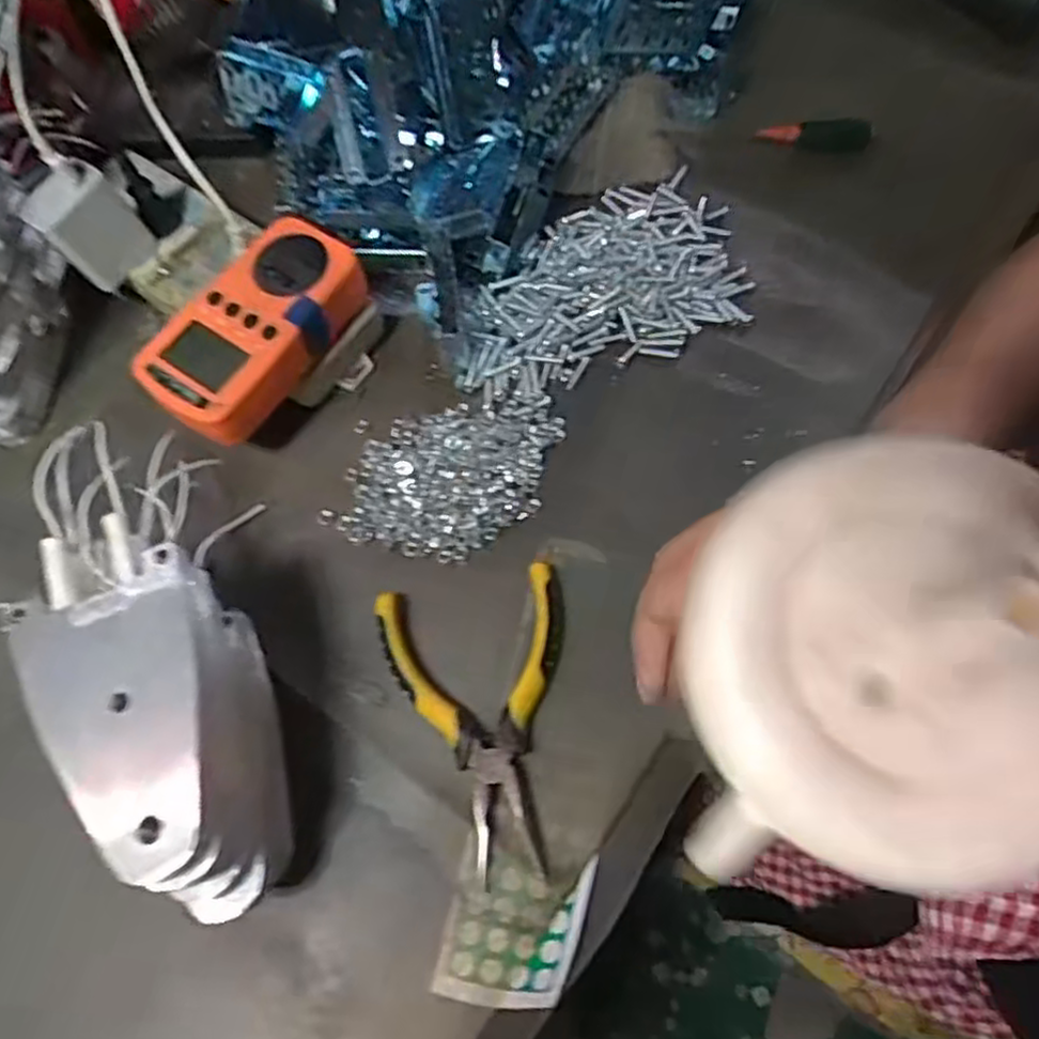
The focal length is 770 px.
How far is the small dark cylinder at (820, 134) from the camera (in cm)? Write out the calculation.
Opposite edges: (754, 138), (873, 131)
Physical span parallel to the image plane ≈ 8.0 cm
Span in the image = sqrt((873 - 754)^2 + (138 - 131)^2) = 119 px
Distance = focal length * physical span / span in the image = 770 * 8.0 / 119 = 51.8 cm
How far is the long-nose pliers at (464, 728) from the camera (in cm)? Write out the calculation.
Opposite edges: (544, 560), (484, 886)
Physical span parallel to the image plane ≈ 16.4 cm
Span in the image = sqrt((544 - 484)^2 + (886 - 560)^2) = 331 px
Distance = focal length * physical span / span in the image = 770 * 16.4 / 331 = 38.2 cm
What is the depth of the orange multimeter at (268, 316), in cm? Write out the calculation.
Opposite edges: (177, 419), (354, 250)
Physical span parallel to the image plane ≈ 13.6 cm
Span in the image = sqrt((354 - 177)^2 + (419 - 250)^2) = 245 px
Distance = focal length * physical span / span in the image = 770 * 13.6 / 245 = 42.7 cm
